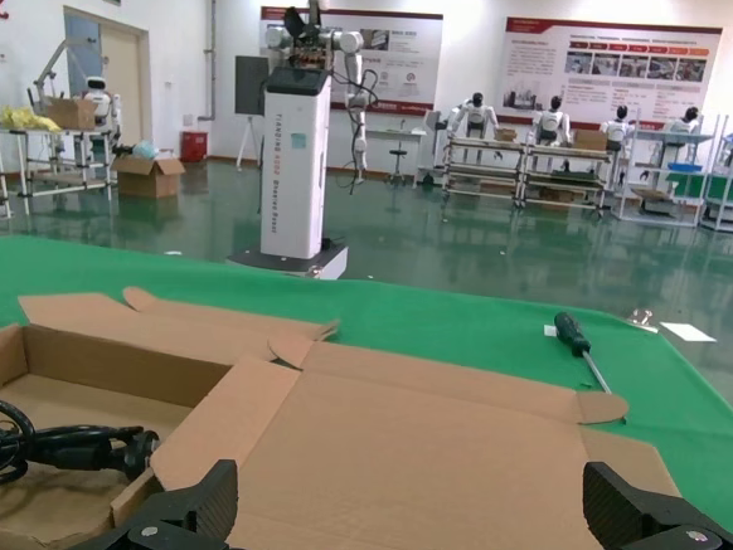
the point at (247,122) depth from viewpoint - 6.923 m
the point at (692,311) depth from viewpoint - 3.057 m
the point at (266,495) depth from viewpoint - 0.324 m
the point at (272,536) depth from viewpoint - 0.291 m
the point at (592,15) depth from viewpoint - 5.698 m
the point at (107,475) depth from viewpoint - 0.379 m
